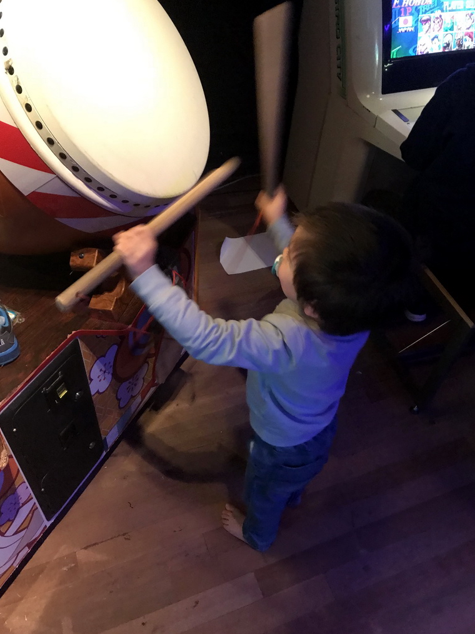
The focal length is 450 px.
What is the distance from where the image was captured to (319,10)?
1.44 metres

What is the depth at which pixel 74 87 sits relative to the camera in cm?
60

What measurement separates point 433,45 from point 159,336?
108cm

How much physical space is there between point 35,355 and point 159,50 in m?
0.55

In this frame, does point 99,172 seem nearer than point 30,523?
Yes

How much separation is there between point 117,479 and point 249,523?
1.21ft

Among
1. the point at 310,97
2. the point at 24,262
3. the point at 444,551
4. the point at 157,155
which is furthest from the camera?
the point at 310,97

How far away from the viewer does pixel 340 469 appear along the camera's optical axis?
4.05 ft

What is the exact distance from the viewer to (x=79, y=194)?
2.19 ft

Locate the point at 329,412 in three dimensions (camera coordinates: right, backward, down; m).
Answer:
(0.16, -0.80, 0.17)

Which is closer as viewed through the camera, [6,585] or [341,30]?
[6,585]

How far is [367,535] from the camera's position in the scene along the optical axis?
3.71 ft

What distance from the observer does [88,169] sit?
63 cm

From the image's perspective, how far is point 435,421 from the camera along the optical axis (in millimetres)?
1358

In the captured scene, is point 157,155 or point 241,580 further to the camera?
point 241,580

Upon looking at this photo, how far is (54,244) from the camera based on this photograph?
78 cm

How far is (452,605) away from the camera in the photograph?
1.05 m

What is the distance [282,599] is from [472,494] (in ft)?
1.94

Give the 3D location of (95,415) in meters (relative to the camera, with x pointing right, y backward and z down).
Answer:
(-0.31, -1.00, 0.22)

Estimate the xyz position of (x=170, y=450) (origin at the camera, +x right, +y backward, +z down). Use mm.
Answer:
(-182, -1219, 360)

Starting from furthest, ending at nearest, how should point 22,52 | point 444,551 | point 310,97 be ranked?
point 310,97 > point 444,551 > point 22,52

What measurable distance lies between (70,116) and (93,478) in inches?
34.6

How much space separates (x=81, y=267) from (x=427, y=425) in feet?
3.57
